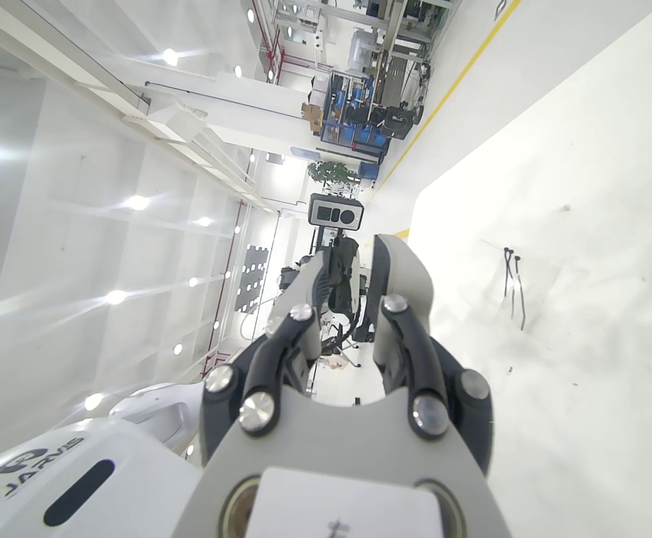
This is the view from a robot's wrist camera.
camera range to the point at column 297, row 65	7.65 meters.
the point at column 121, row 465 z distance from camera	0.30 meters.
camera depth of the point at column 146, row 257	6.00 meters.
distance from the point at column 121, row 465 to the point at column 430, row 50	4.81 meters.
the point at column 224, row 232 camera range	8.56 meters.
